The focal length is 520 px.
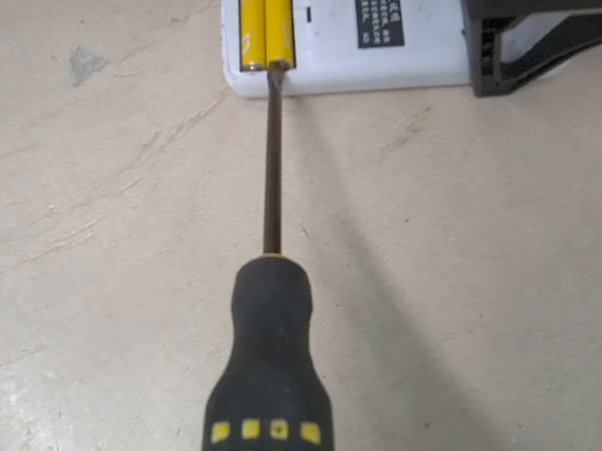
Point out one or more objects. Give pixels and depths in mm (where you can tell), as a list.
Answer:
- white remote control (363, 22): 200 mm
- black-and-yellow screwdriver (271, 400)

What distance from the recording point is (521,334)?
18.4cm

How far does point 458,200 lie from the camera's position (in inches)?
7.84

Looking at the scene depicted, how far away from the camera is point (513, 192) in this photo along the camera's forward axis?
7.89 inches

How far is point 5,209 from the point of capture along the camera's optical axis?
0.20 metres

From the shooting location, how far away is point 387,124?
0.686ft

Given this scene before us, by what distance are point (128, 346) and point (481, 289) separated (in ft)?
0.41

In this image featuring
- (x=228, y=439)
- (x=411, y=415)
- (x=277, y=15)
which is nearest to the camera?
(x=228, y=439)

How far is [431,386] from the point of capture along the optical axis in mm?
178

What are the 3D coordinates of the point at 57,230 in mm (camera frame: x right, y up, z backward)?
(-94, -2, -195)

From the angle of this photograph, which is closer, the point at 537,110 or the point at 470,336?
the point at 470,336

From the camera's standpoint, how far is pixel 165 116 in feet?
0.69

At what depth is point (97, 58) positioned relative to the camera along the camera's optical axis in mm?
219

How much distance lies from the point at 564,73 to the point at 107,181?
18.4cm

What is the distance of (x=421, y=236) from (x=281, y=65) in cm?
7.9

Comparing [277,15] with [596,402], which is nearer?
[596,402]

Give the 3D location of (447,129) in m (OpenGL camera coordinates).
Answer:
(0.056, 0.034, -0.208)

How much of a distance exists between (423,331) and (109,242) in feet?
0.39
